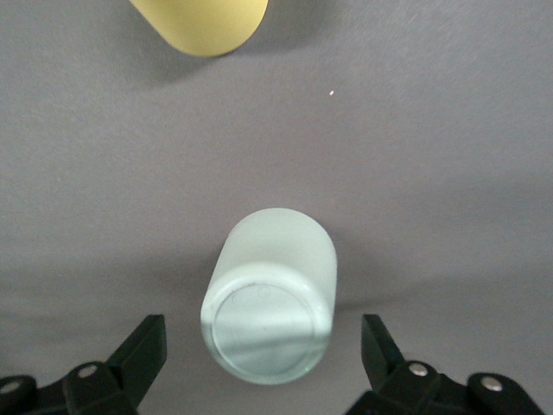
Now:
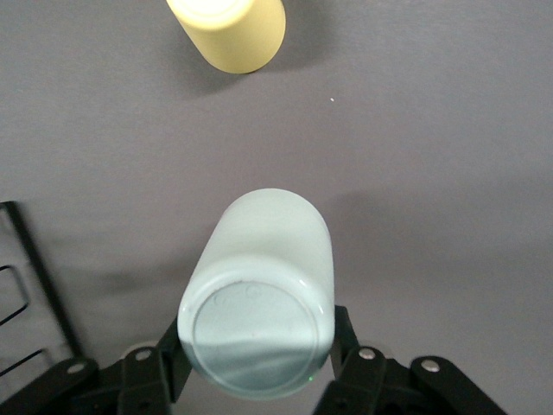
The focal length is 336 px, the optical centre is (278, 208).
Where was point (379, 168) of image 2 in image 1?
[393, 183]
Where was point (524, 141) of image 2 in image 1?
out of view
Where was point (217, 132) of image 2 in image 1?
[178, 134]
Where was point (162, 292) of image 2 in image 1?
[109, 341]
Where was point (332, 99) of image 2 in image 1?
[331, 92]
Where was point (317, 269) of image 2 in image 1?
moved
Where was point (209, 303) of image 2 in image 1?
moved
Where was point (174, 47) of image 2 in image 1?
[120, 19]
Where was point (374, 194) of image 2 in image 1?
[386, 218]
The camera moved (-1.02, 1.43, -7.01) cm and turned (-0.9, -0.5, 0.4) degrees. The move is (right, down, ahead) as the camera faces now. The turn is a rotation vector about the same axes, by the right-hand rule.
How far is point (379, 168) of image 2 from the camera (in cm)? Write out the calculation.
Same point in image 1: (393, 183)
Lens distortion: small
Without the rotation = (393, 183) rotated by (0.9, 0.5, -0.4) degrees = (396, 177)
Disparity in x = 396 - 379 = 17 px
Pixels from centre = 396 - 278 = 118 px
Depth = (focal length * move right - pixels from centre * move ahead) / disparity = (336 * (-1.02) - 118 * (-7.01)) / 17 = (-342.72 - (-827.18)) / 17 = 484.46 / 17 = 28.5 cm
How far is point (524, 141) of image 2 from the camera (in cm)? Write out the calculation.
Same point in image 1: out of view, so can't triangulate
Depth by eye: about 27.3 cm
